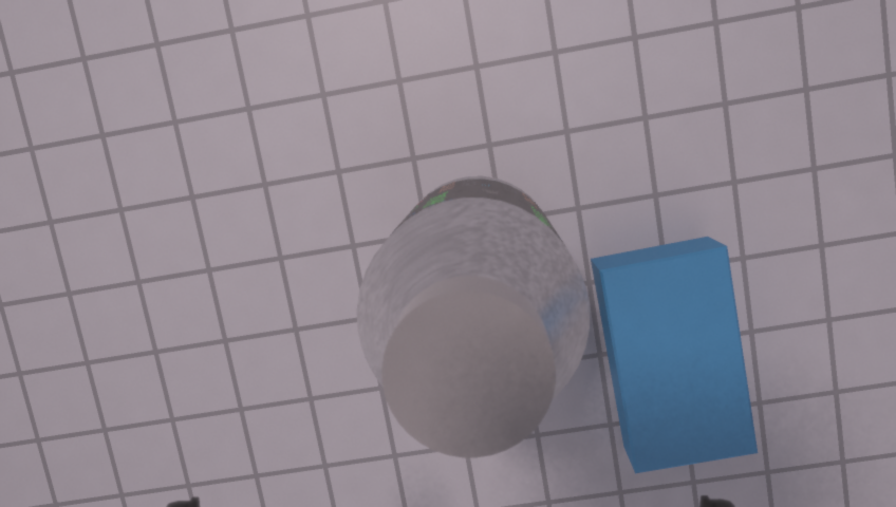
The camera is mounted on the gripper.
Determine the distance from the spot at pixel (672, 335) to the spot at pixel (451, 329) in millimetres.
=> about 126 mm
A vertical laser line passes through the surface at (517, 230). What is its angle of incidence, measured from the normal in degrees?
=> about 63°
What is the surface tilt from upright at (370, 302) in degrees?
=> about 27°
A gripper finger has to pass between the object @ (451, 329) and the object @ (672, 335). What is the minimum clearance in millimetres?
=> about 12 mm
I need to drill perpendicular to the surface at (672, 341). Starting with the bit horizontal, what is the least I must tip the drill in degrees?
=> about 90°
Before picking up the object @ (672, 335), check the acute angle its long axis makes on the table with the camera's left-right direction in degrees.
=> about 78°
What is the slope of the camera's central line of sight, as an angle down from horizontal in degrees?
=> about 80°
